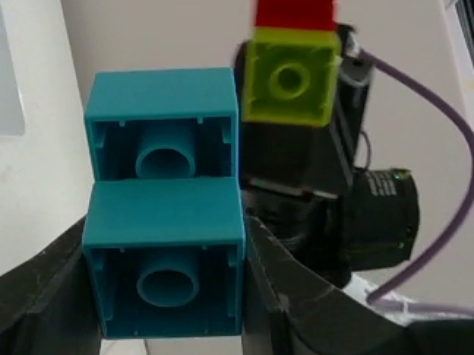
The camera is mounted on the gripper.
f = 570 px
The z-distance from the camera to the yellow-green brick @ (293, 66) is 8.6in.
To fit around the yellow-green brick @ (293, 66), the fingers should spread 1.4in.
